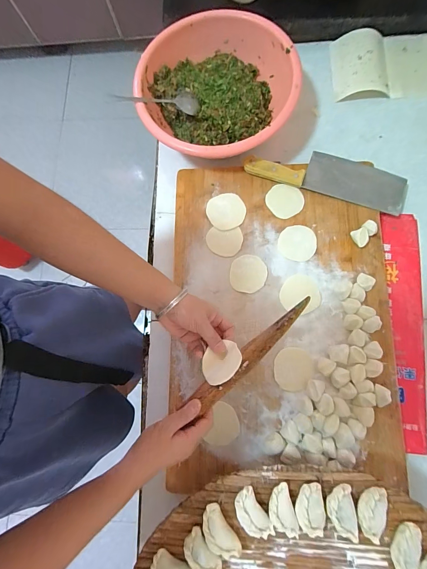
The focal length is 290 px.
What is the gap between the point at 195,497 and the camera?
14.18 inches

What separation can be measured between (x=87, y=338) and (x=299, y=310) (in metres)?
0.35

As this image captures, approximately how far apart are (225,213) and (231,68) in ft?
0.94

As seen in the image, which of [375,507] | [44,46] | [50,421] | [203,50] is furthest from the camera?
[44,46]

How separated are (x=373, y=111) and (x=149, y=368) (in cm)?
66.5

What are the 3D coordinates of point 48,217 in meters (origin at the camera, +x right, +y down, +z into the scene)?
(-0.185, -0.075, 0.321)

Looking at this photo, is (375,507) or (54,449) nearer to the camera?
(375,507)

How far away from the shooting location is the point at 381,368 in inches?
17.67

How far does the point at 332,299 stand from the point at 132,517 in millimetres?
1204

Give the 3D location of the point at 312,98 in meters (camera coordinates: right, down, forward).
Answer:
(0.192, -0.361, 0.555)

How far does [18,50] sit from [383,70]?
185.9 centimetres

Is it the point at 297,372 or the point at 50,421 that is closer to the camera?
the point at 50,421

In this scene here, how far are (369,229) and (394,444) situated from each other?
343mm

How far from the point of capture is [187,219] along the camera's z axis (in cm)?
53.6

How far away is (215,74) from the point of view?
1.785 feet

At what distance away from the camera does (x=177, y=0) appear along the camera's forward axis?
649mm

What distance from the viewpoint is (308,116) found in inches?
22.65

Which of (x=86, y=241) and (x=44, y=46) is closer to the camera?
(x=86, y=241)

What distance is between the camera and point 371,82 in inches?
22.21

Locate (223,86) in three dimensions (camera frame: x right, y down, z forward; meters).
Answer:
(0.018, -0.372, 0.536)

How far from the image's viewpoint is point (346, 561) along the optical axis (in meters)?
0.34

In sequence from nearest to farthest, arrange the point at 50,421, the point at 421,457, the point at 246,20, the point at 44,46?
the point at 50,421
the point at 421,457
the point at 246,20
the point at 44,46

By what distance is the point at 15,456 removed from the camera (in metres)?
0.34
